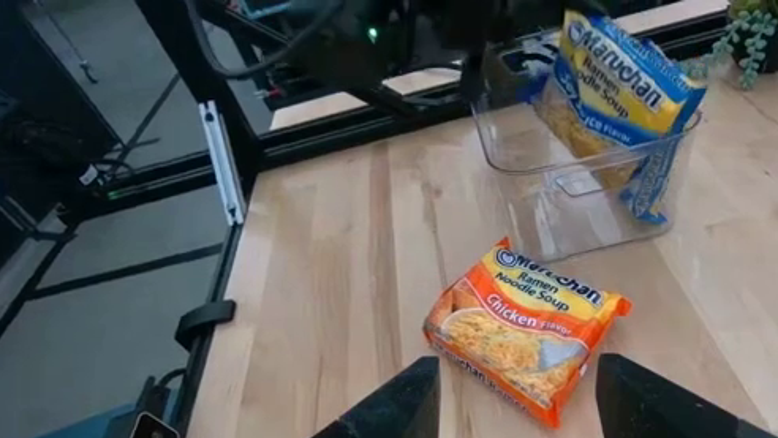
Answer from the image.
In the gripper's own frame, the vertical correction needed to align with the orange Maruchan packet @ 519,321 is 102 millimetres down.
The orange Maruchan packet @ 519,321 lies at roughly 380 millimetres from the camera.
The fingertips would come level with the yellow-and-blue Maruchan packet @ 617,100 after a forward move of 330 millimetres.
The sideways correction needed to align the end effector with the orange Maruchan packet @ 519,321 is 27 millimetres to the right.
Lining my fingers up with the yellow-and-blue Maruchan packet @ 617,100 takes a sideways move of 106 millimetres to the right.
